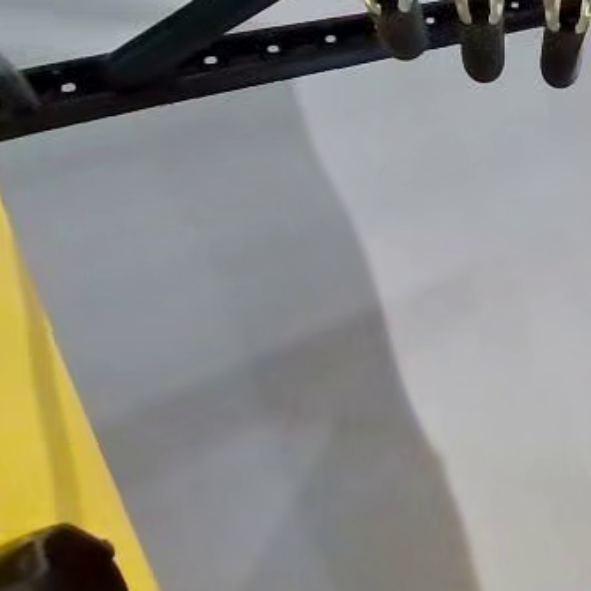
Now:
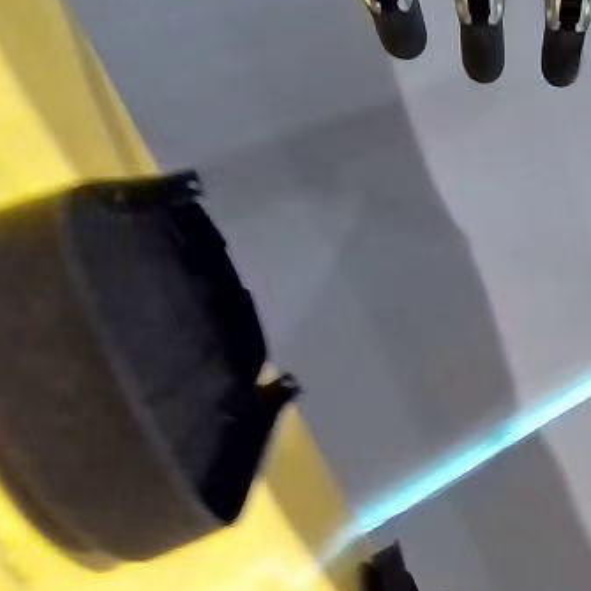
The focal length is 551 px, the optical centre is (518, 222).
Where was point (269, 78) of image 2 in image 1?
[239, 308]
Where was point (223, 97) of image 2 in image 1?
[189, 332]
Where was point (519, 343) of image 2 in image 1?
[502, 585]
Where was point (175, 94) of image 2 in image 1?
[140, 333]
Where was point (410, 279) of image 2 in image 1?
[377, 517]
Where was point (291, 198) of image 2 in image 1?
[251, 434]
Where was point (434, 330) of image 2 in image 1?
[405, 579]
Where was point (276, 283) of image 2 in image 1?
[225, 536]
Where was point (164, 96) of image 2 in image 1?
[128, 335]
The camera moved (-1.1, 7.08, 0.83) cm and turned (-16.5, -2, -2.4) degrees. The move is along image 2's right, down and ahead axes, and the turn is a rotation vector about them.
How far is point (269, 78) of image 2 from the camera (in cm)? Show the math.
Match in image 1: (239, 308)
Lens distortion: small
Corrected for the turn = (239, 308) rotated by (16.5, 2, 2.4) degrees = (263, 137)
Parallax in y = 137 - 78 = 59 px
Pixels from centre = 137 - 222 = -85 px
Depth = (focal length * move down - pixels from centre * move ahead) / parallax = (551 * 7.08 - (-85) * 0.83) / 59 = (3901.08 - (-70.55)) / 59 = 3971.63 / 59 = 67.3 cm
